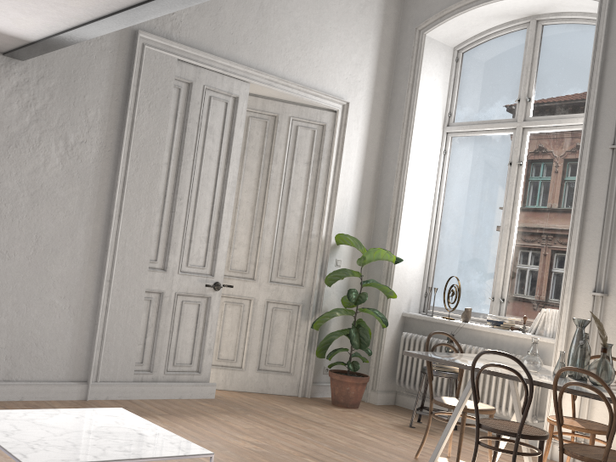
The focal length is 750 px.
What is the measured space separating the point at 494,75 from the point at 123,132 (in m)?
3.82

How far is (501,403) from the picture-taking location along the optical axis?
6.66 meters

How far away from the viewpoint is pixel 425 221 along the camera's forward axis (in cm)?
785

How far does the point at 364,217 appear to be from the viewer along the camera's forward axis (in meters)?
7.77

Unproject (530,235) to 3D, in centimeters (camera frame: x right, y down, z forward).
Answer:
(205, 5, 710)

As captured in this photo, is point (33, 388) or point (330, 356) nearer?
point (33, 388)

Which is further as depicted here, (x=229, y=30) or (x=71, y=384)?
(x=229, y=30)

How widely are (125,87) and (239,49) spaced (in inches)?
47.0

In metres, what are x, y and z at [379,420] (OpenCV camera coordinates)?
(0.63, 1.68, 6.67)

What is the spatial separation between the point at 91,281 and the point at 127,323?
1.59 ft

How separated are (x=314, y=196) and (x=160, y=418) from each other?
2799 mm

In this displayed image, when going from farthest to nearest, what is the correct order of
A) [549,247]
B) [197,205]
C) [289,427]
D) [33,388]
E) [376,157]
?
[376,157] → [549,247] → [197,205] → [289,427] → [33,388]

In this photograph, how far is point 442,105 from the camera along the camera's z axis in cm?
793

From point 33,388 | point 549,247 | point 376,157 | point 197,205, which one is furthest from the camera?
point 376,157

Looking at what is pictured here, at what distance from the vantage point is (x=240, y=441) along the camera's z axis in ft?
17.0

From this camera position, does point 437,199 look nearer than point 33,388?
No

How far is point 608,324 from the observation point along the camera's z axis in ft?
19.5

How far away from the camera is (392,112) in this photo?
310 inches

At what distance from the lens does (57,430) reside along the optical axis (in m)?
3.24

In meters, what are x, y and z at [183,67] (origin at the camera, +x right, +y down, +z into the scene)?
(-1.04, -1.36, 6.24)

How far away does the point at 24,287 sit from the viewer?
540 cm

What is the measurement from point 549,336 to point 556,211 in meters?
1.16

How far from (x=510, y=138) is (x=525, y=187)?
52 cm
